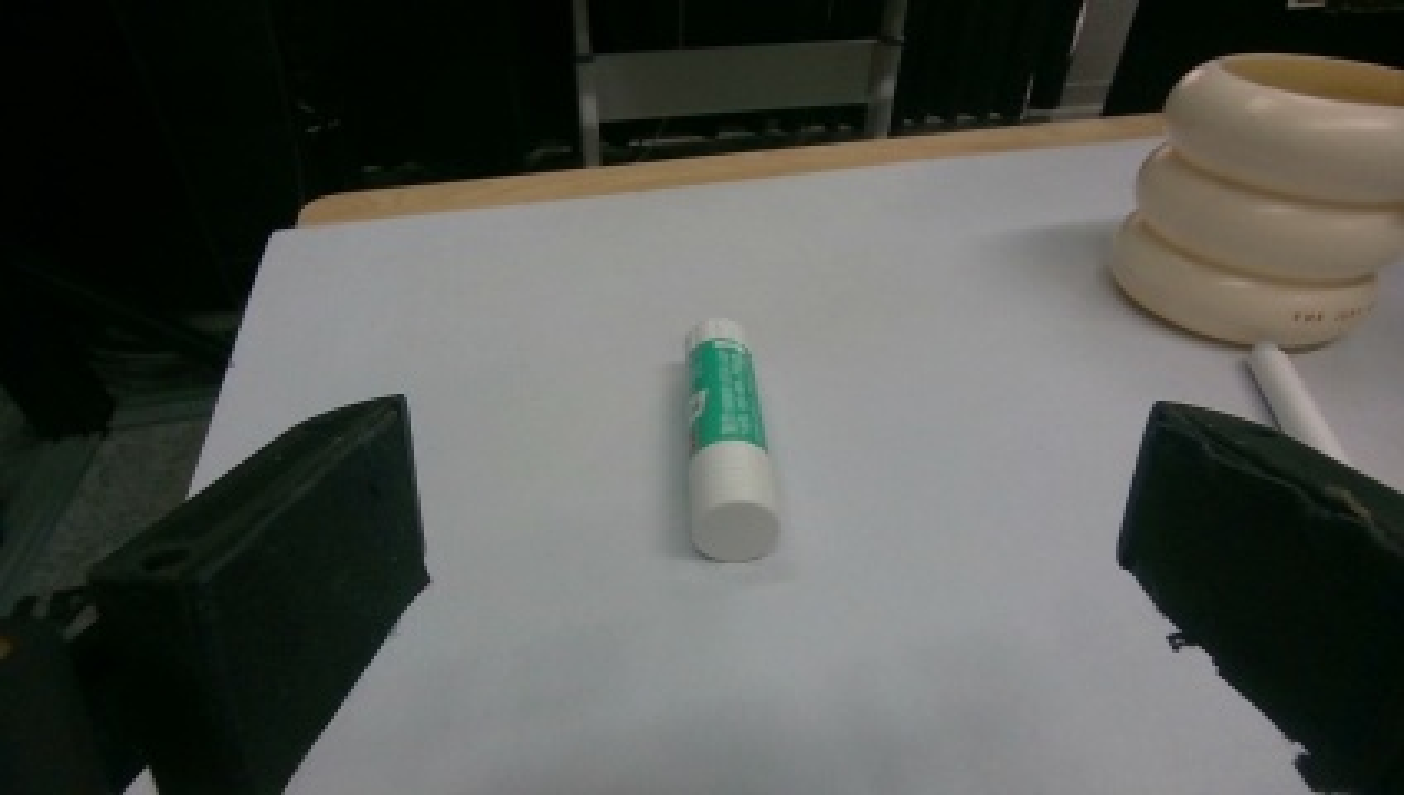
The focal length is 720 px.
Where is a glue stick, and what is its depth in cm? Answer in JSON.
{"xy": [730, 468], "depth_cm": 20.9}
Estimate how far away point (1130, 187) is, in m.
0.451
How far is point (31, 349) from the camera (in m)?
1.082
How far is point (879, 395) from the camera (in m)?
0.278
